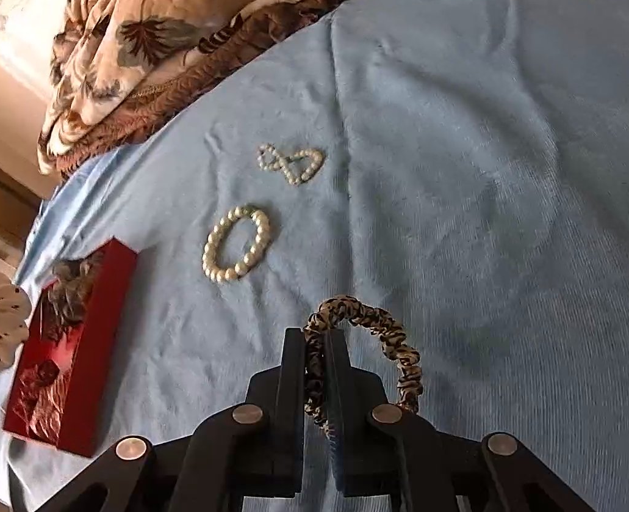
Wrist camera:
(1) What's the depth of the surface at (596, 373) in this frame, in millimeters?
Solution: about 109 mm
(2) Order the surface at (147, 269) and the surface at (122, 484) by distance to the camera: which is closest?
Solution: the surface at (122, 484)
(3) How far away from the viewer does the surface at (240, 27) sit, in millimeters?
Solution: about 479 mm
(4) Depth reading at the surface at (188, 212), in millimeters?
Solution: about 365 mm
